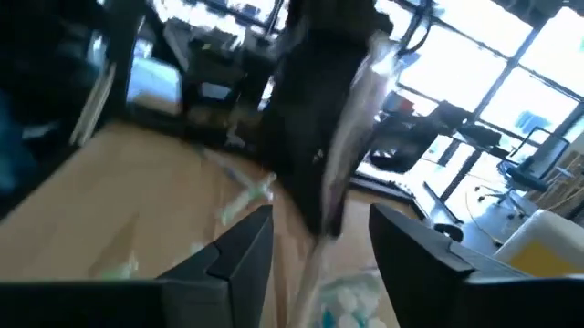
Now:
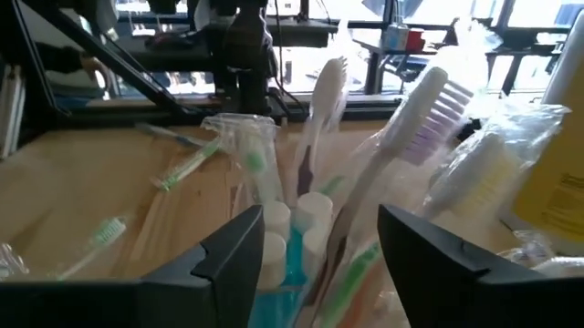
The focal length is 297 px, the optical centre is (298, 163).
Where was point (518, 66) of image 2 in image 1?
[478, 157]
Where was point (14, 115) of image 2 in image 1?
[98, 105]
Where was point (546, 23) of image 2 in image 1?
[508, 128]
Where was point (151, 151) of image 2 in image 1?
[204, 175]
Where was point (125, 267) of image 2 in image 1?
hidden
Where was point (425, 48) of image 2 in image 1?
[412, 117]
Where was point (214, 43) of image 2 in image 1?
[253, 67]
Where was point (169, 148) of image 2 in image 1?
[218, 175]
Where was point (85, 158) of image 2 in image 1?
[151, 166]
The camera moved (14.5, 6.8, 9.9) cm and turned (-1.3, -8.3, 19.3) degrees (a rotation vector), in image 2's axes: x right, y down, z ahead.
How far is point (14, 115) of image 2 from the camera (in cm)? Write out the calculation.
Match in image 1: (98, 105)
Lens distortion: small
Corrected for the turn = (98, 105) rotated by (1.3, 8.3, -19.3) degrees = (146, 160)
Disparity in x = 146 - 14 = 132 px
Pixels from centre = 146 - 298 = -152 px
Depth = (focal length * move right - pixels from centre * move ahead) / disparity = (297 * 14.5 - (-152) * 9.9) / 132 = (4306.5 - (-1504.8)) / 132 = 5811.3 / 132 = 44.0 cm
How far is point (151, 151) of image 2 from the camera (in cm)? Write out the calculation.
Match in image 1: (204, 175)
Lens distortion: small
Corrected for the turn = (204, 175) rotated by (1.3, 8.3, -19.3) degrees = (257, 190)
Disparity in x = 257 - 151 = 106 px
Pixels from centre = 257 - 298 = -41 px
Depth = (focal length * move right - pixels from centre * move ahead) / disparity = (297 * 14.5 - (-41) * 9.9) / 106 = (4306.5 - (-405.9)) / 106 = 4712.4 / 106 = 44.5 cm
